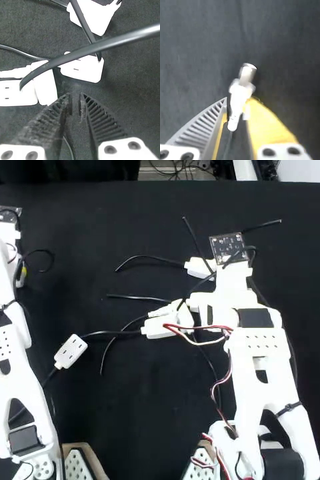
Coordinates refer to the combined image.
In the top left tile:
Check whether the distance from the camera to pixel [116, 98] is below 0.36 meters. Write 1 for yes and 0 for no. 1
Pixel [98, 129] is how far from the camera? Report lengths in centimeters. 9.0
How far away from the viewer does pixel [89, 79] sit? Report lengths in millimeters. 175
